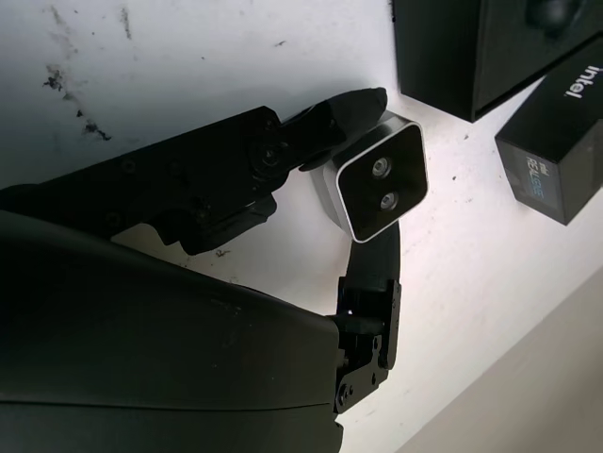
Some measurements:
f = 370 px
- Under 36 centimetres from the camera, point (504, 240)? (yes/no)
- yes
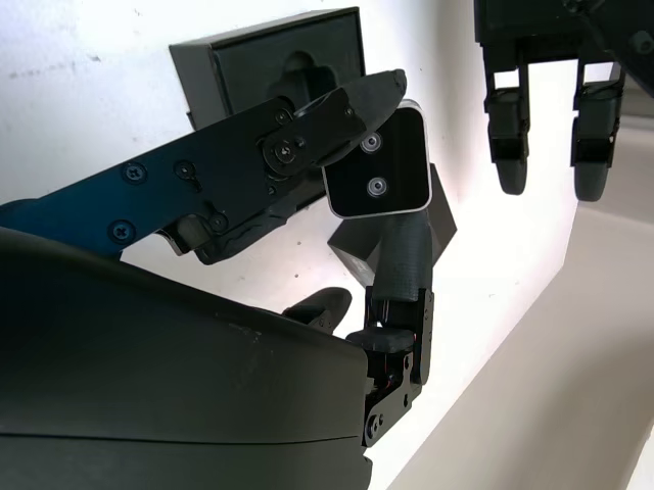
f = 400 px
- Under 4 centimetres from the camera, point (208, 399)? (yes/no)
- no
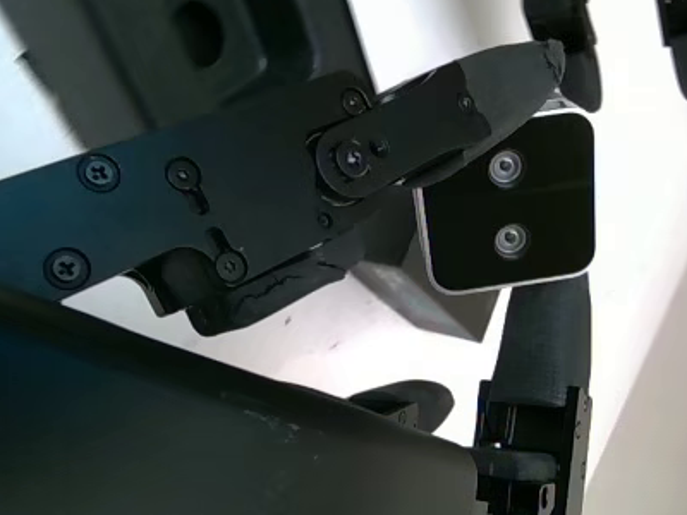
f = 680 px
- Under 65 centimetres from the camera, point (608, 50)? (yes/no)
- yes
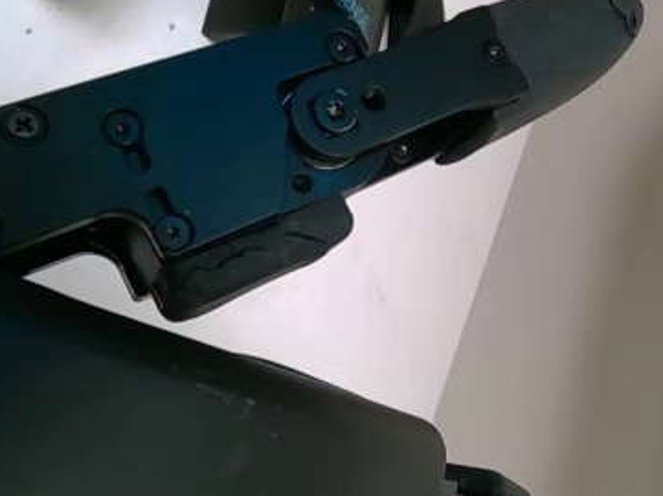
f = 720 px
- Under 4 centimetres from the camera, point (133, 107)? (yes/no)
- no
